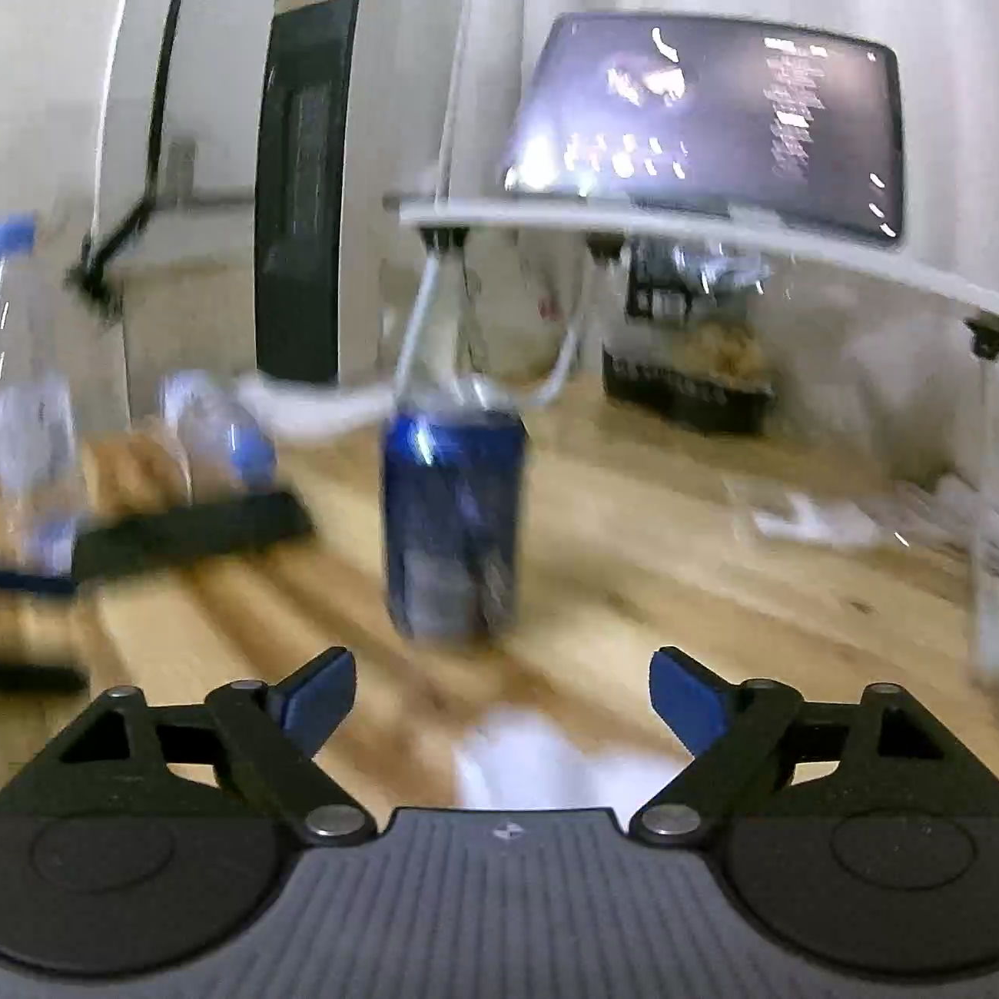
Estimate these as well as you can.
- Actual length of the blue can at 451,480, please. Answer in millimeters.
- 91 mm
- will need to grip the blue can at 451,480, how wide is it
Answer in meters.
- 0.05 m
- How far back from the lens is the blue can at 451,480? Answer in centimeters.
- 20 cm
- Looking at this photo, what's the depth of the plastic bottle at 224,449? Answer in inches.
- 13 in
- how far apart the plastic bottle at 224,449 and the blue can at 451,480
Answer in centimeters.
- 21 cm
